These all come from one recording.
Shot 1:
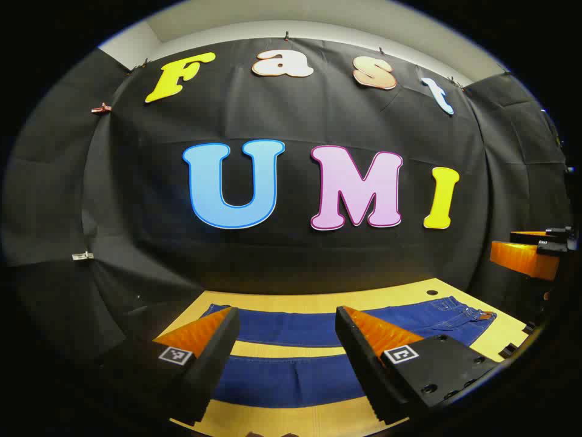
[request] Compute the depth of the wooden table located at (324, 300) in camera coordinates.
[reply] Approximately 653 mm.
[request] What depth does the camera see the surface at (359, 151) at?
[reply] I'd estimate 567 mm.
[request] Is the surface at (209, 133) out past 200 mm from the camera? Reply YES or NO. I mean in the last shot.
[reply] YES
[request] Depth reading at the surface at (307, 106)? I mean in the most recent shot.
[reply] Roughly 528 mm.
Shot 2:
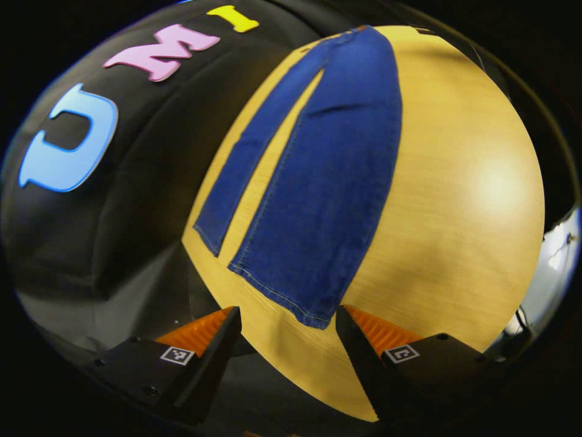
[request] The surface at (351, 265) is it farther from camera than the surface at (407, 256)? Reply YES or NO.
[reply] YES
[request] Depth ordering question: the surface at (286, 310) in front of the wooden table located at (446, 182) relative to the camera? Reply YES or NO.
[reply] NO
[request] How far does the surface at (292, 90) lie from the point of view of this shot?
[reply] Around 364 mm.
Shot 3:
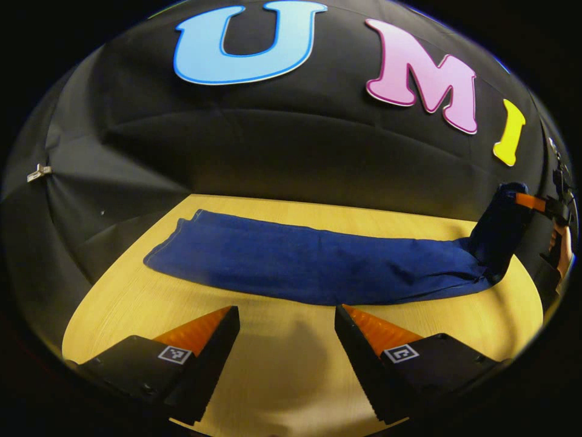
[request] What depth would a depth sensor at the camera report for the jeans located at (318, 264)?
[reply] 316 mm.
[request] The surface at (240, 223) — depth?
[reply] Roughly 401 mm from the viewpoint.
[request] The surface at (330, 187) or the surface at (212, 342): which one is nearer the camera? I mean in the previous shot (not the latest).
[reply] The surface at (212, 342).
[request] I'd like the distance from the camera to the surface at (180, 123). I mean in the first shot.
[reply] That's 501 mm.
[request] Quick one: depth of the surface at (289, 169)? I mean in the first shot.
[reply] About 563 mm.
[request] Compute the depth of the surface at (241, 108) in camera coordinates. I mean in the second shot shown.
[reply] The camera is 559 mm from the surface at (241, 108).
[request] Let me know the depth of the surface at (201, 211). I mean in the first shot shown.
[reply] 566 mm, roughly.
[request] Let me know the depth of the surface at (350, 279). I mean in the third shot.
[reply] It's about 290 mm away.
